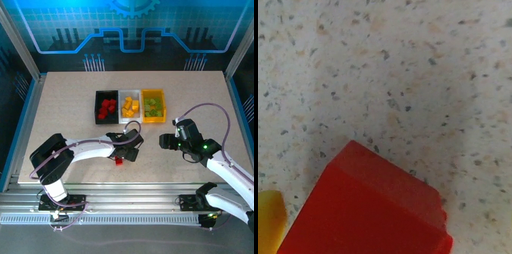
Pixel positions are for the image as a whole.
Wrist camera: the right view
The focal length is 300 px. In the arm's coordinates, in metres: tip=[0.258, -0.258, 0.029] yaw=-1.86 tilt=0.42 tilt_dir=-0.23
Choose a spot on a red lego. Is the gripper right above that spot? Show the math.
Red lego: at (369, 220)
Going straight down, the gripper lands at: (398, 207)
Offset right in the picture ~ -0.008 m
Offset up in the picture ~ 0.002 m
Picture right, in the arm's axes = (cos(yaw), sin(yaw)) = (cos(-1.86), sin(-1.86)) = (-0.285, -0.958)
Picture up, in the arm's axes = (-sin(yaw), cos(yaw)) = (0.958, -0.285)
Move = offset right * picture right + offset up * picture up = -0.008 * (-0.285, -0.958) + 0.002 * (0.958, -0.285) = (0.004, 0.007) m
Target = tip + move = (0.258, -0.258) + (0.004, 0.007) = (0.262, -0.251) m
Length of the move = sqrt(0.004**2 + 0.007**2) = 0.008 m
Lined up (within 0.02 m)? 0.008 < 0.02, so yes
